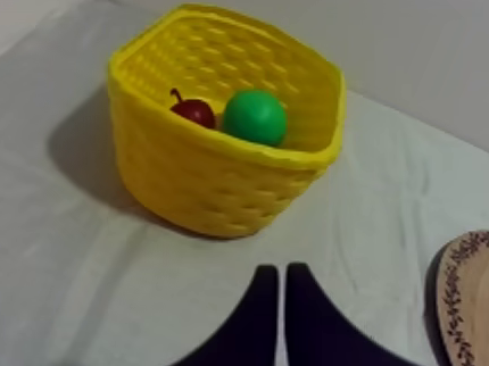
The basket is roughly 17.8 cm across.
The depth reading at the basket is 33.0 cm.
